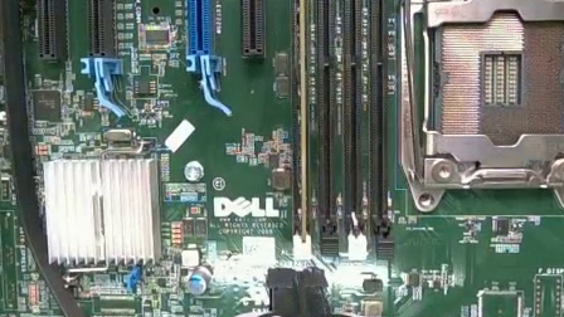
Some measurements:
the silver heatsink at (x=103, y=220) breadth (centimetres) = 4
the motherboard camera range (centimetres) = 19
